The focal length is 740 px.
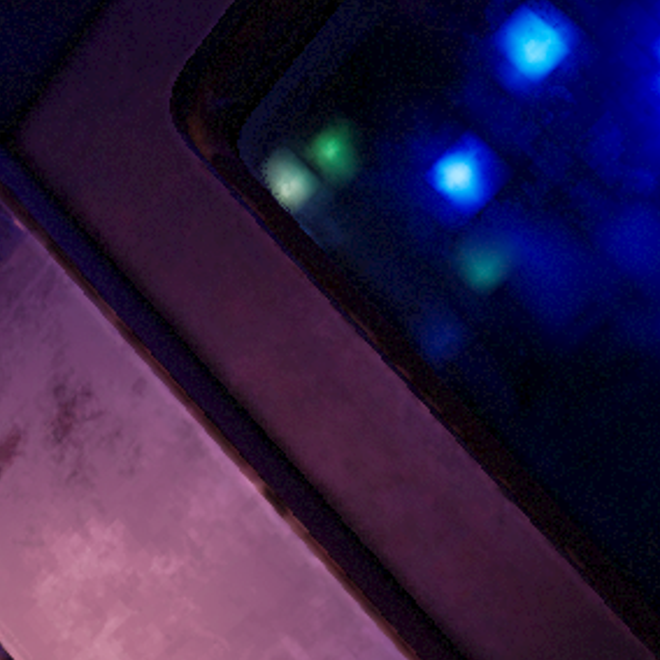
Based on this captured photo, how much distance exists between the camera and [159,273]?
3.28 ft

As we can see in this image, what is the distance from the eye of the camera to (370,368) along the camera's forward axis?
0.91m

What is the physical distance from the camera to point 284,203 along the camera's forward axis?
1.14 metres

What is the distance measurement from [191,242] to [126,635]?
0.50 metres

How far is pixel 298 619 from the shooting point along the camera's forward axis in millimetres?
803

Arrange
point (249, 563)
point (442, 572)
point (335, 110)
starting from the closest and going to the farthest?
1. point (249, 563)
2. point (442, 572)
3. point (335, 110)

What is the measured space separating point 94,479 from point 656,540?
74 centimetres

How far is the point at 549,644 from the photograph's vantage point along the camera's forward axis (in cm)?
84

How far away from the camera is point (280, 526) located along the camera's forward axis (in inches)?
32.0

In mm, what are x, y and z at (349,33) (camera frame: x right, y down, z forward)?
(28, -391, 1125)

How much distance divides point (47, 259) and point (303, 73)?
46 centimetres

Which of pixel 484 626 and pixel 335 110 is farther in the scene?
pixel 335 110

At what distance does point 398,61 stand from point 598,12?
0.26 meters

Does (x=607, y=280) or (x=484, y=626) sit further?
(x=607, y=280)

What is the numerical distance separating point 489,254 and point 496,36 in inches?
10.9

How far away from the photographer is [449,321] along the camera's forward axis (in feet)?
3.50

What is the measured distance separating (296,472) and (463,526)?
0.22 meters

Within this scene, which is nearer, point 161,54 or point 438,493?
point 438,493

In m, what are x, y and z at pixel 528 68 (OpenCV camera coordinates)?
(0.26, -0.33, 1.05)

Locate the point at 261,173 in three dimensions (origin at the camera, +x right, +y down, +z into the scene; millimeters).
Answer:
(-100, -215, 1156)

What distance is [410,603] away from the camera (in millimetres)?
868

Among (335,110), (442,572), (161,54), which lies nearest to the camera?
(442,572)

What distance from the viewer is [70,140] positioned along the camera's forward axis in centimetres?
104
